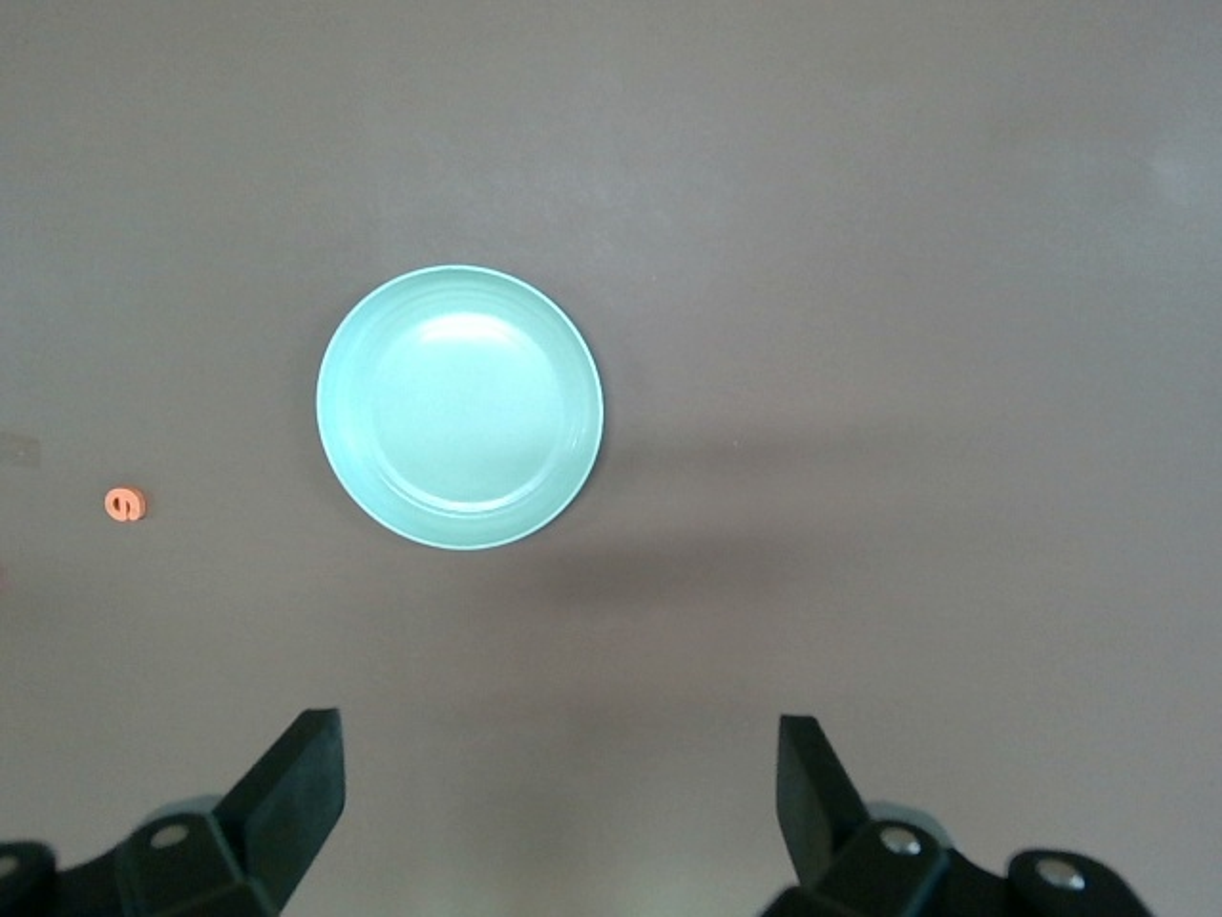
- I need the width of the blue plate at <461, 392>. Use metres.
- I'd say 0.197 m.
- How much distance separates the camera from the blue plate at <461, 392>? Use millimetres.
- Somewhere near 529 mm.
